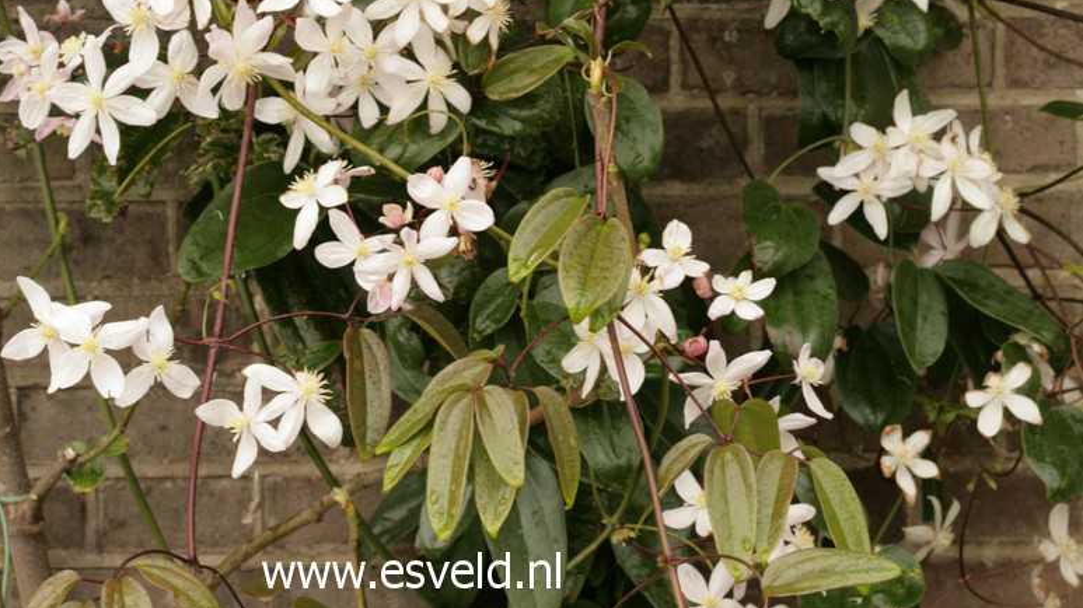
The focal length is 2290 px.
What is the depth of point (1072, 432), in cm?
132.7
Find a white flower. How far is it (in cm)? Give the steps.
Pixel: (101, 104)
Endpoints: (100, 38), (112, 166)
Size in pixels = sqrt((112 - 100)**2 + (166 - 38)**2) = 129 px
Physical size ~ 6.7 cm
Distance from the camera = focal length * physical size / size in pixels = 2290 * 6.7 / 129 = 118.9 cm
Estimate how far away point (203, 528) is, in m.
1.440
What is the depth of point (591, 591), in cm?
135.8
